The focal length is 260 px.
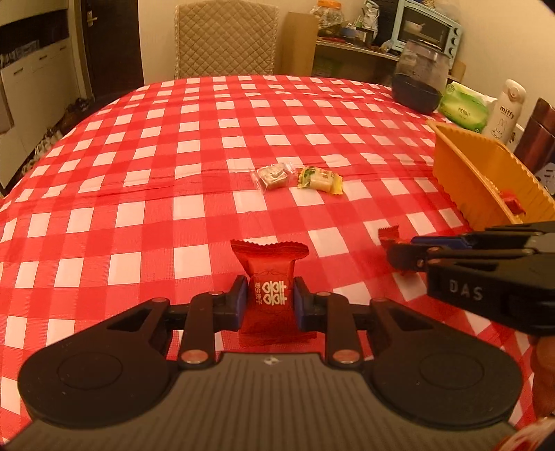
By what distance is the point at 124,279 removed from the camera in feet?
0.547

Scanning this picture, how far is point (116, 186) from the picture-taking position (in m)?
0.230

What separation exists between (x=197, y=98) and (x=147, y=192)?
250 mm

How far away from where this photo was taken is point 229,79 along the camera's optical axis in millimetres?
482

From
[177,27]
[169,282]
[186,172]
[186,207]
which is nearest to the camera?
[169,282]

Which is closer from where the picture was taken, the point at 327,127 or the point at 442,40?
the point at 327,127

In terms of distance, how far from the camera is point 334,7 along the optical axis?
862mm

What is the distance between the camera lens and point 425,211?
245mm

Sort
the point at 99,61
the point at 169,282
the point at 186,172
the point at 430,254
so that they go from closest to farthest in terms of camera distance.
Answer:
the point at 430,254 → the point at 169,282 → the point at 186,172 → the point at 99,61

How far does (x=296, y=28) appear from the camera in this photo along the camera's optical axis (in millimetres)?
920

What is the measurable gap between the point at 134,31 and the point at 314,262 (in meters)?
2.971

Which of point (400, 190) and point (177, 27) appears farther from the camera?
point (177, 27)

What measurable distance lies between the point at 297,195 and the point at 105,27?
3082 mm

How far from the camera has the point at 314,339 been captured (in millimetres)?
148

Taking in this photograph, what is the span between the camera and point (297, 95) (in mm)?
420

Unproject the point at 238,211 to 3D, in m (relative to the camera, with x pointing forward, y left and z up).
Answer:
(0.222, 0.027, 0.007)

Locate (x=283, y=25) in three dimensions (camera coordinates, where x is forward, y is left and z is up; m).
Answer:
(1.037, -0.068, 0.974)

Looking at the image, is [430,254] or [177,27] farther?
[177,27]

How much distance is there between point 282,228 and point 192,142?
16.6 cm

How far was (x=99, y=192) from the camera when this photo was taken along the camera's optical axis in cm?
22.1

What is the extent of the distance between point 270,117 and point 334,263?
0.821 feet

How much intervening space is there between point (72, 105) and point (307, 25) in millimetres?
2482

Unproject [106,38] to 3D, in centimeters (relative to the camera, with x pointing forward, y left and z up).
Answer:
(184.3, 176.5, 194.0)
